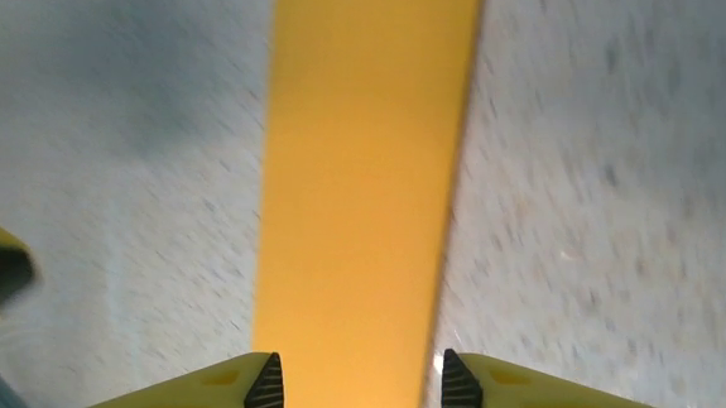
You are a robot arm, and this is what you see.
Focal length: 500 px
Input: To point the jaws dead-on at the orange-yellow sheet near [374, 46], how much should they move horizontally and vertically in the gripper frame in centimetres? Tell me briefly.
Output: Slide 0.5 cm to the right and 4.1 cm up.
